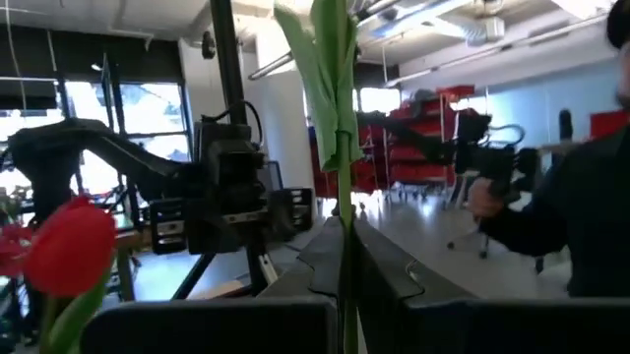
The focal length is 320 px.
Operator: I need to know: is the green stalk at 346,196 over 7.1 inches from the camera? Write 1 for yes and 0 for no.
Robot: 0
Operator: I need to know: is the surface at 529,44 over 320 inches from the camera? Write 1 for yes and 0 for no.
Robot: 0
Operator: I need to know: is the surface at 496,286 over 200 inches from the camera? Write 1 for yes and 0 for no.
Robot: 0
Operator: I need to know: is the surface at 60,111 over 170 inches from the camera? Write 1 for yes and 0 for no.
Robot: 0
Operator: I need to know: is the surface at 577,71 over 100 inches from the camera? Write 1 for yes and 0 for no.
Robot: 1
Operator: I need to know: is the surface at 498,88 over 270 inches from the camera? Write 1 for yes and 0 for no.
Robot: 0
